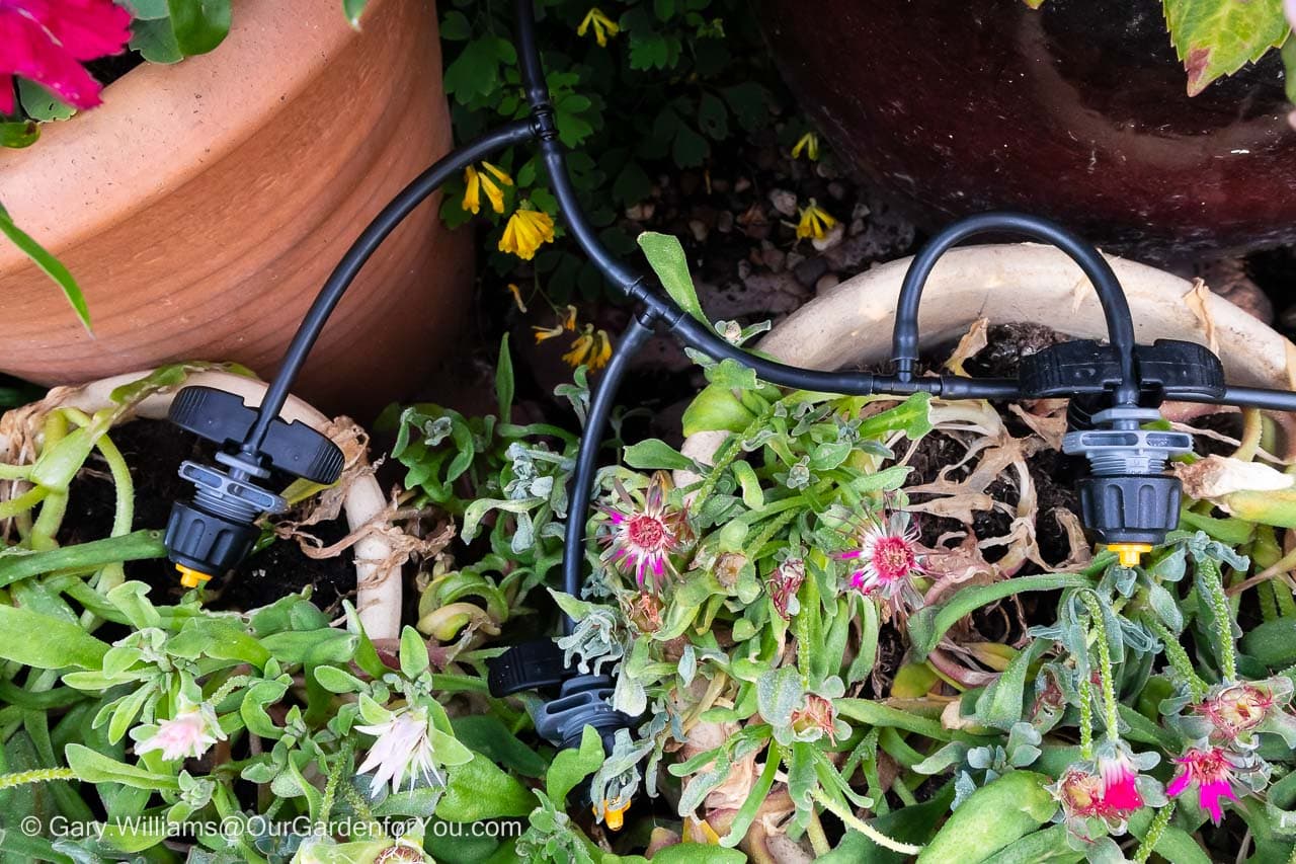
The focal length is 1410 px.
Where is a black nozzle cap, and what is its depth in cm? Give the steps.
Position in the image: (1130, 507)
Edge pixels: (1081, 507), (1179, 507)
Size in the image = 1179 − 1081 = 98 px
Actual size ≈ 2.6 cm
Depth = focal length × actual size ÷ size in the image = 1410 × 2.6 ÷ 98 = 37.4 cm
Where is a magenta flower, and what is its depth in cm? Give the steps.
Position in the image: (1106, 791)
Edge pixels: (1060, 817), (1158, 761)
Size in the image = √((1158 − 1060)² + (817 − 761)²) = 113 px
Actual size ≈ 2.9 cm
Depth = focal length × actual size ÷ size in the image = 1410 × 2.9 ÷ 113 = 36.2 cm
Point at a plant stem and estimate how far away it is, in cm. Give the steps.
Position in the image: (1105, 664)
Edge pixels: (1091, 592), (1115, 737)
Size in the image = √((1115 − 1091)² + (737 − 592)²) = 147 px
Actual size ≈ 3.8 cm
Depth = focal length × actual size ÷ size in the image = 1410 × 3.8 ÷ 147 = 36.4 cm
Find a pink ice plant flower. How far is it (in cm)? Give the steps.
Position in the image: (646, 535)
Edge pixels: (639, 586), (658, 472)
Size in the image = √((658 − 639)² + (586 − 472)²) = 116 px
Actual size ≈ 3.2 cm
Depth = focal length × actual size ÷ size in the image = 1410 × 3.2 ÷ 116 = 38.9 cm
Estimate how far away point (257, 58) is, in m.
0.368
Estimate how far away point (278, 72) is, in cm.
37.1
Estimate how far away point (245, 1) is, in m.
0.370
